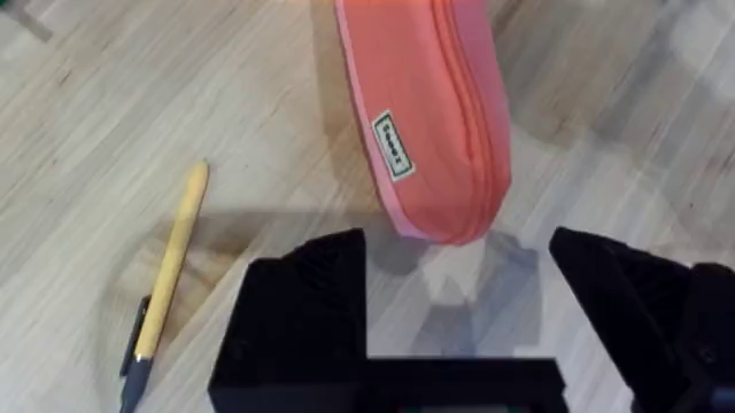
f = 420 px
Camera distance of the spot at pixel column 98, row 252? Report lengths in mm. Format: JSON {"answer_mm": 240}
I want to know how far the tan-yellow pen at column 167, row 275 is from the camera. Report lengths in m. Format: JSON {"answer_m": 0.238}
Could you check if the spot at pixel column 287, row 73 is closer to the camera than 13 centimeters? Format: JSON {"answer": false}
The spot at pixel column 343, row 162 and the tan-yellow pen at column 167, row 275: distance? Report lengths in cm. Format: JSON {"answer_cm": 12.5}
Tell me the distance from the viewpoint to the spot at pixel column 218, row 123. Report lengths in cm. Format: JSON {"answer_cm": 26.1}
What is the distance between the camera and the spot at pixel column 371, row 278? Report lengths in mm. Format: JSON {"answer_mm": 263}
